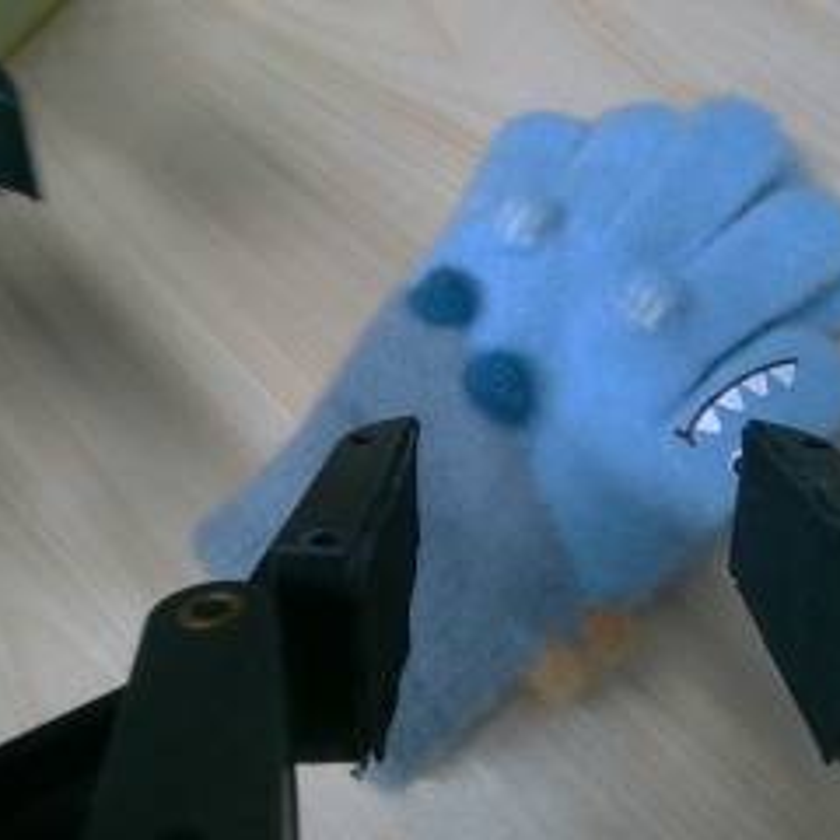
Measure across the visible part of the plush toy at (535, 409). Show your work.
Real span ≈ 7.2 cm
Opposite edges: (404, 285), (695, 559)
Apparent span = √((695 − 404)² + (559 − 285)²) = 400 px
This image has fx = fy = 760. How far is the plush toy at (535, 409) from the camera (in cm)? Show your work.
Depth = focal length × real span / apparent span = 760 × 7.2 / 400 = 13.7 cm
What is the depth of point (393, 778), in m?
0.13
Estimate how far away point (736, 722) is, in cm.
13.1
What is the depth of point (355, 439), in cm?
9.6
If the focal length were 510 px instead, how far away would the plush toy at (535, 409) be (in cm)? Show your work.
Depth = focal length × real span / apparent span = 510 × 7.2 / 400 = 9.2 cm
